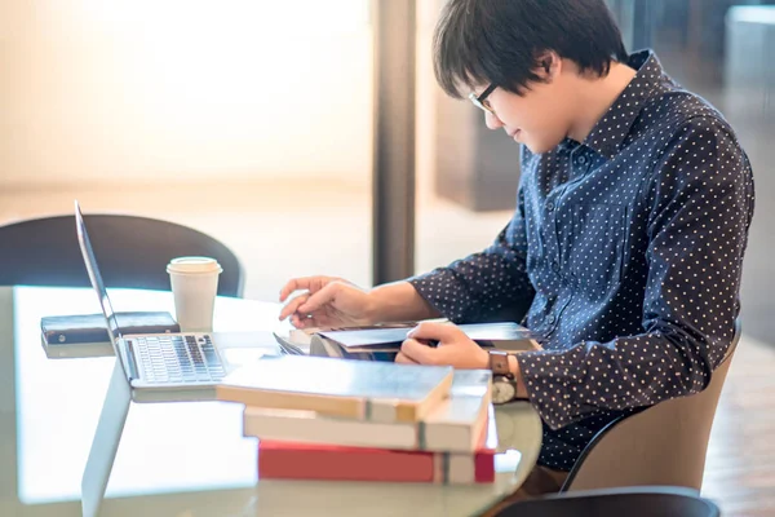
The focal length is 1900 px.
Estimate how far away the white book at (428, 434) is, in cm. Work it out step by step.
Endpoints: (244, 410), (487, 410)
Real size ≈ 28.2 cm
Size in pixels = 487 - 244 = 243 px
Distance from the camera = focal length · real size / size in pixels = 1900 · 28.2 / 243 = 220.5 cm
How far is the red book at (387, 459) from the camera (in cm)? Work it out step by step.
Endpoints: (258, 444), (495, 444)
Real size ≈ 27.8 cm
Size in pixels = 495 - 258 = 237 px
Distance from the camera = focal length · real size / size in pixels = 1900 · 27.8 / 237 = 222.9 cm
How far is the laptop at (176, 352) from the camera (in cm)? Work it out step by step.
Endpoints: (74, 213), (279, 353)
Real size ≈ 34.2 cm
Size in pixels = √((279 - 74)² + (353 - 213)²) = 248 px
Distance from the camera = focal length · real size / size in pixels = 1900 · 34.2 / 248 = 262.0 cm
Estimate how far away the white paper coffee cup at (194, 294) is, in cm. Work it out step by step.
Endpoints: (194, 256), (194, 332)
Real size ≈ 11.2 cm
Size in pixels = 332 - 256 = 76 px
Distance from the camera = focal length · real size / size in pixels = 1900 · 11.2 / 76 = 280.0 cm
